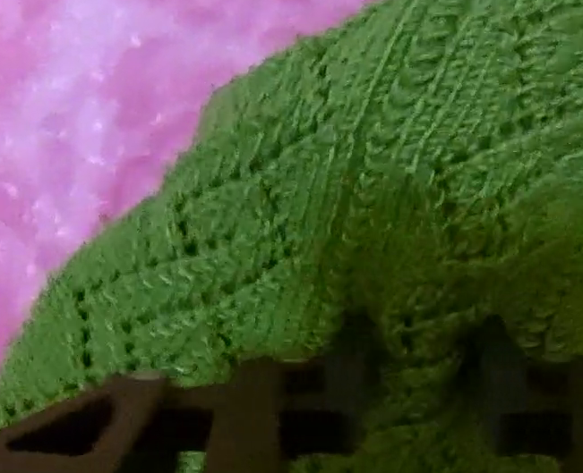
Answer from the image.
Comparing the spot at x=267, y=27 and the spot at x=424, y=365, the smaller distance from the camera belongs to the spot at x=424, y=365.
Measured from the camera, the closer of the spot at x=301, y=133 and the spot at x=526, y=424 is the spot at x=526, y=424.
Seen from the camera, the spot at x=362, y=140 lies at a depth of 131 mm.
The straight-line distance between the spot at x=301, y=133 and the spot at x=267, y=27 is 68 mm.
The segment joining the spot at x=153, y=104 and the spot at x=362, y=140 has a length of 73 mm.
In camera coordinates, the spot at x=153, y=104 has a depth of 180 mm.
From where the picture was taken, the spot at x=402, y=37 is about 138 mm away.
